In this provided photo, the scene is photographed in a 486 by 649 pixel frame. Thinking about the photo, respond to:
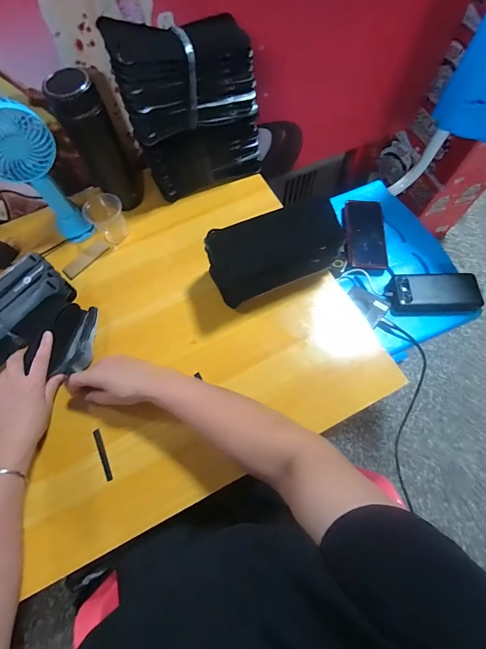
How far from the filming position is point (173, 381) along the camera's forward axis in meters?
0.393

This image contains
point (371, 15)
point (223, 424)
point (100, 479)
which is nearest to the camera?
point (223, 424)

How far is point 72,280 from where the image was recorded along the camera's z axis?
1.836ft

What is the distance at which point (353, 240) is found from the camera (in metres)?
0.664

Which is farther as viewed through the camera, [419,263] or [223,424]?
[419,263]

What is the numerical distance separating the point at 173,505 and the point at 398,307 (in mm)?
515

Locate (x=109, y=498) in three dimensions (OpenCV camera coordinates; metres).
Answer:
(-0.189, 0.246, 0.442)

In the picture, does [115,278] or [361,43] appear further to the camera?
[361,43]

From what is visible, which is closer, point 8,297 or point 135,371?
point 135,371

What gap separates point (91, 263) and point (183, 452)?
14.56 inches

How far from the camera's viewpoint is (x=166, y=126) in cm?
50.2

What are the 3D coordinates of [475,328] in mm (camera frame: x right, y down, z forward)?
(773, 13, 1042)

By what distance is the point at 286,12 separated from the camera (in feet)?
2.130

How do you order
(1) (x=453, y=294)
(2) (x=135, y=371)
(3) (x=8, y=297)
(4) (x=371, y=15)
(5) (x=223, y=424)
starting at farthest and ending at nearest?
1. (4) (x=371, y=15)
2. (1) (x=453, y=294)
3. (3) (x=8, y=297)
4. (2) (x=135, y=371)
5. (5) (x=223, y=424)

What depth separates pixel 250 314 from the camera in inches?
20.38

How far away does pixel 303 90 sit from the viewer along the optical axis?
2.462 ft

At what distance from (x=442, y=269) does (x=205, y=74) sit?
0.562 meters

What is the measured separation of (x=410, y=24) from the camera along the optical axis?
681 millimetres

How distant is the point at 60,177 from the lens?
0.601 meters

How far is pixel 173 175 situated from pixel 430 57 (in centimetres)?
72.2

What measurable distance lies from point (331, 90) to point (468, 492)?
1.181m

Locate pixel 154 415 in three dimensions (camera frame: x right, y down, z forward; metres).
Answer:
(-0.130, 0.134, 0.462)

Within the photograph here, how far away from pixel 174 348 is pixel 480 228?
4.354ft
